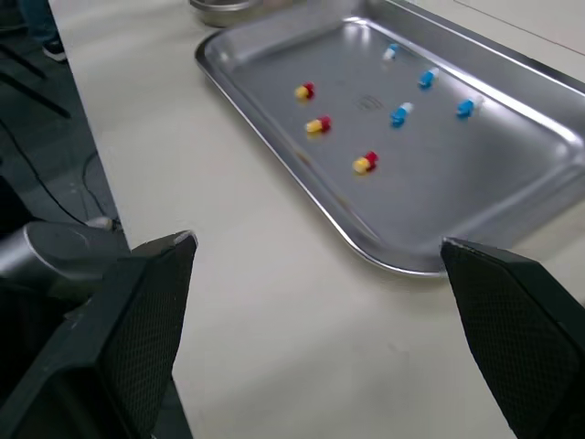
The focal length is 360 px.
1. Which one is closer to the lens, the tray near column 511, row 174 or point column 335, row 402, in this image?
Point column 335, row 402
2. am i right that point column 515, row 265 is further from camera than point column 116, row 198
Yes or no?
No
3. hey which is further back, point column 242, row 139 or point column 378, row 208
Point column 242, row 139
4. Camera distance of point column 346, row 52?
About 13.8 in
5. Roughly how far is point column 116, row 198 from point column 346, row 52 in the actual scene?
About 10.0 in
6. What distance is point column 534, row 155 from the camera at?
About 9.6 in
